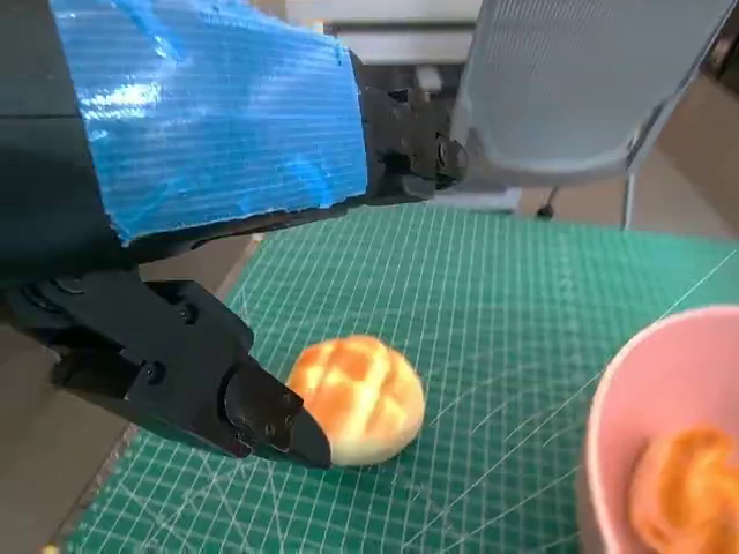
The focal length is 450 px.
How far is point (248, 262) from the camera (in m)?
0.381
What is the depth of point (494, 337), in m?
0.321
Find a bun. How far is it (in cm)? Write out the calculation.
Pixel: (359, 398)
Edge pixels: (329, 339), (396, 454)
Span in the image = sqrt((396 - 329)^2 + (454 - 339)^2) = 133 px
Actual span: about 7.3 cm
Distance = focal length * actual span / span in the image = 450 * 7.3 / 133 = 24.7 cm
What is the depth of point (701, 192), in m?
1.746
